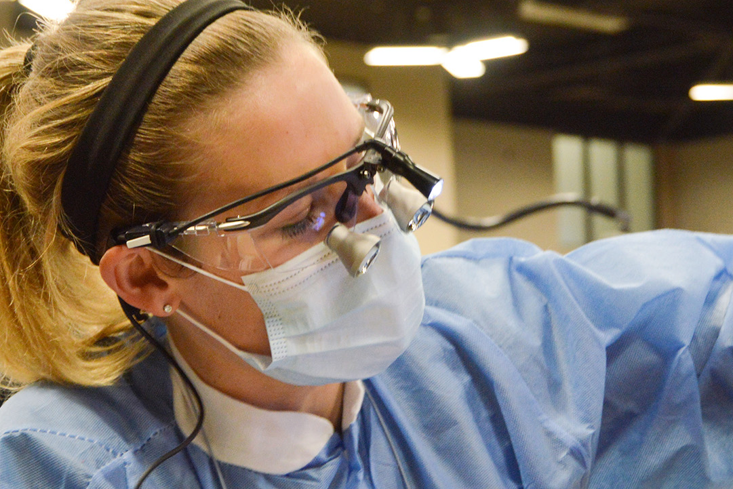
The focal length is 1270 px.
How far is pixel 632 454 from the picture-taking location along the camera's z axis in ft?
4.65

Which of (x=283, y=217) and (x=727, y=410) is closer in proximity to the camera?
(x=283, y=217)

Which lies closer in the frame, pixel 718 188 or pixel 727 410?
pixel 727 410

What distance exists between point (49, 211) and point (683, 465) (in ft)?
2.43

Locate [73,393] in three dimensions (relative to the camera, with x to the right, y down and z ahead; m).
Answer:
(-0.28, 0.14, 1.20)

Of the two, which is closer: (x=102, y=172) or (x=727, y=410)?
(x=102, y=172)

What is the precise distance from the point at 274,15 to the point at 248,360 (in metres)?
0.34

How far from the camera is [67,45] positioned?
120 cm

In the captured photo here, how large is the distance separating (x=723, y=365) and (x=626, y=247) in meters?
0.18

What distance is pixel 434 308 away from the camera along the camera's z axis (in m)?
1.41

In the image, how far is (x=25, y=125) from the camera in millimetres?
1209

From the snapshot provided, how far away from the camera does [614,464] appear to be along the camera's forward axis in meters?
1.43

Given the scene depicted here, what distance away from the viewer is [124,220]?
3.95ft

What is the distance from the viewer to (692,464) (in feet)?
4.62

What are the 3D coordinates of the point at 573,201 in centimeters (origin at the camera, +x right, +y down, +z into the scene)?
(37, -8, 227)

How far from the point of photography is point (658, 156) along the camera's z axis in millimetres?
15190

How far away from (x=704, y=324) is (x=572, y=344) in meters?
0.15

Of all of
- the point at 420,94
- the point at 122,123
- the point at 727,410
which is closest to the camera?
the point at 122,123

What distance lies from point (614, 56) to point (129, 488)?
1113cm

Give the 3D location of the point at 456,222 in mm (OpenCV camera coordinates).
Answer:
(112, -27, 1590)

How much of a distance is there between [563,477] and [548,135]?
42.0ft

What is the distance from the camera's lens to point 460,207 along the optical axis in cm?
1272

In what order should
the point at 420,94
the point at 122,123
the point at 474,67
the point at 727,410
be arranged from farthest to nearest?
the point at 420,94 > the point at 474,67 > the point at 727,410 > the point at 122,123
